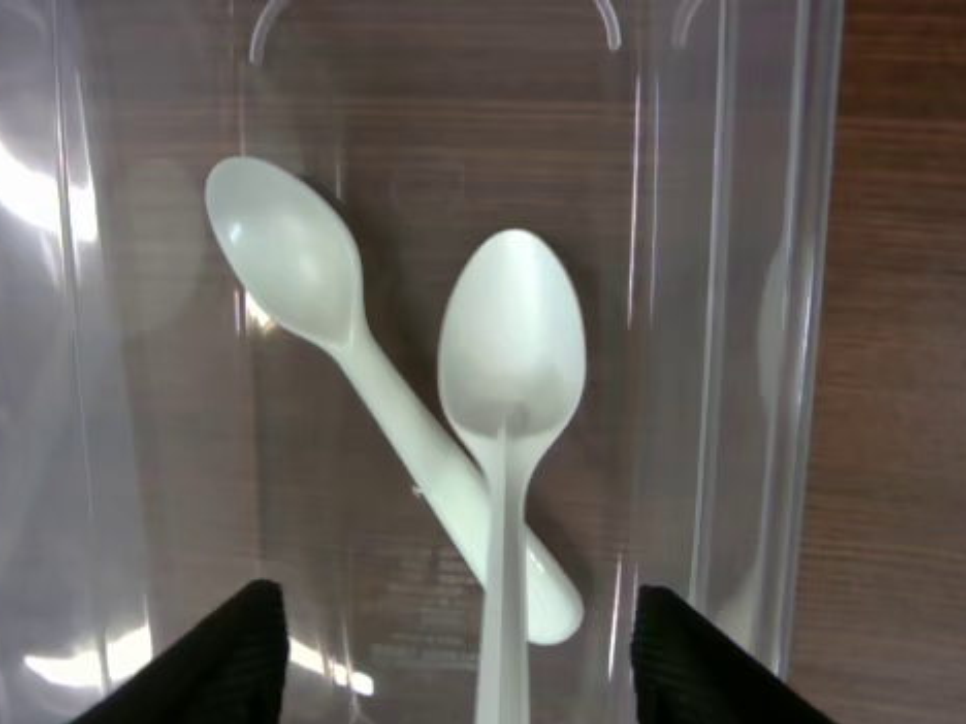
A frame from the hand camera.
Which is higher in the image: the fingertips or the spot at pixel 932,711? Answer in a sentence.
The fingertips are higher in the image.
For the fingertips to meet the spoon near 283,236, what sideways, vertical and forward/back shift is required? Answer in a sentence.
For the jaws to reach the spoon near 283,236, they need to travel 4.6 cm left, 3.0 cm up and 10.3 cm forward.
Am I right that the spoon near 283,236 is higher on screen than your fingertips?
Yes.
